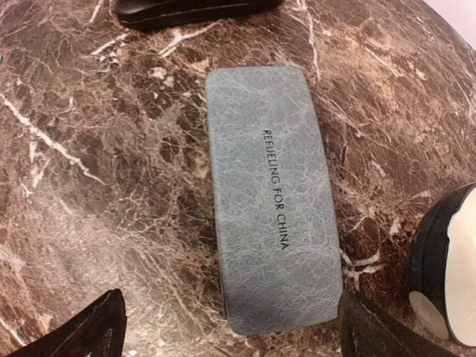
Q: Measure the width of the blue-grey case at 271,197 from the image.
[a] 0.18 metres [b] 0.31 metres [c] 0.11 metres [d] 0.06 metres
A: [d]
